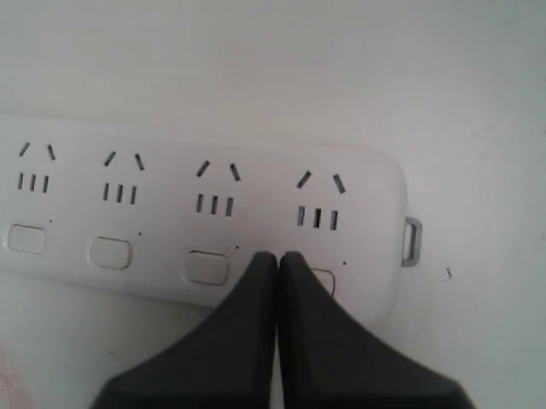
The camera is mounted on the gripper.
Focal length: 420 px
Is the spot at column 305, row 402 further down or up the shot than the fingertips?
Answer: down
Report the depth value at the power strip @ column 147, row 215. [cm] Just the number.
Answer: 16.2
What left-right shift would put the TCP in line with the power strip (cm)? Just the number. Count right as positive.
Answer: -4.9
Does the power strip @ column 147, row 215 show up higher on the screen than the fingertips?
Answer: yes
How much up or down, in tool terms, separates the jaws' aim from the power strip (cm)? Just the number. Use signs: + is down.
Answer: -0.7
